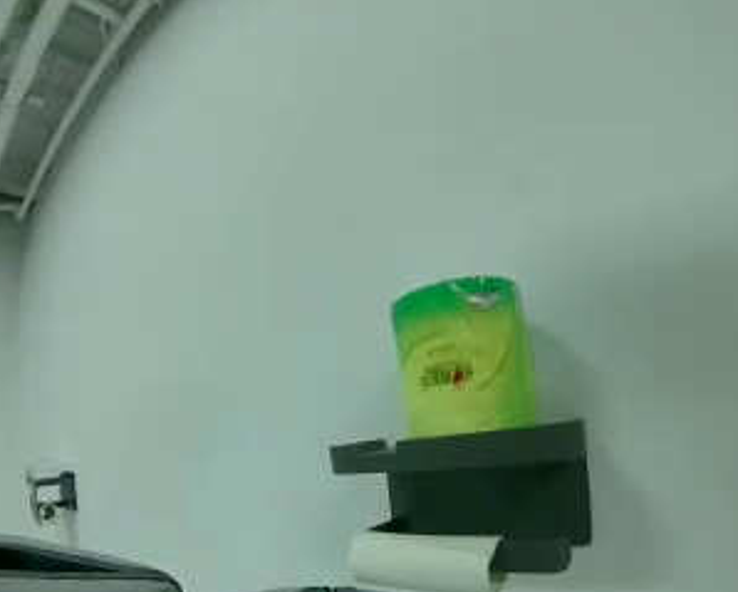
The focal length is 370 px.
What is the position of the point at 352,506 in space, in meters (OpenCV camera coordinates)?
(-0.013, 0.201, 0.319)

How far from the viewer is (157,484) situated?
50.8 cm

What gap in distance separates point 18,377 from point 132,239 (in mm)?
1543

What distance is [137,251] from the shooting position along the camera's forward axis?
2.330ft

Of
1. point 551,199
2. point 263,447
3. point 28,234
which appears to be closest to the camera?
point 551,199

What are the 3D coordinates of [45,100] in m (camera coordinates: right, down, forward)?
(-1.578, -1.120, 1.509)

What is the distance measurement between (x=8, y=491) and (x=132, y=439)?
5.889 feet

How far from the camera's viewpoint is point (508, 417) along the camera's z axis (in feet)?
0.67

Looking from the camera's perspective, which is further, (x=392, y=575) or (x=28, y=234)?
(x=28, y=234)

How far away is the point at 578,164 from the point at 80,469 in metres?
1.16

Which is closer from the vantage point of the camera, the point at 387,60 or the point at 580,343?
the point at 580,343

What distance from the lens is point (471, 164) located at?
351 mm

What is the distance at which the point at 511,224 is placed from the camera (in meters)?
0.32

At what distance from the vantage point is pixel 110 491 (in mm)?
615

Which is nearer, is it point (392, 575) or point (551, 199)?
point (392, 575)

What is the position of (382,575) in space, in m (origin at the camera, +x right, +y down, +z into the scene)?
(0.012, 0.176, 0.194)

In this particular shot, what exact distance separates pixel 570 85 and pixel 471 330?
0.860ft

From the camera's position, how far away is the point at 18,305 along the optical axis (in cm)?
166.8

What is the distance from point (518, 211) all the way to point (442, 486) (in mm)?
239

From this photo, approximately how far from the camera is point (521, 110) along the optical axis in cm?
33.7

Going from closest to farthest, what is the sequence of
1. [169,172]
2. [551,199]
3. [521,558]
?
[521,558]
[551,199]
[169,172]

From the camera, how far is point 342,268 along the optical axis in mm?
401

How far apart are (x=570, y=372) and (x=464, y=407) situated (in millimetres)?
106
